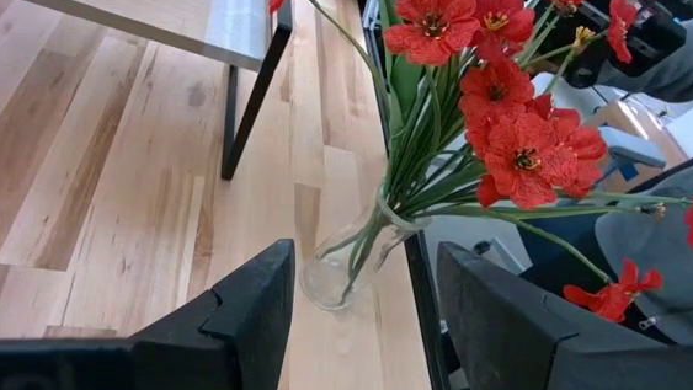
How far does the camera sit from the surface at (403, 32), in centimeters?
16.7 centimeters

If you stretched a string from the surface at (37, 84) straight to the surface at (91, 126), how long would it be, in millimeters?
66 millimeters

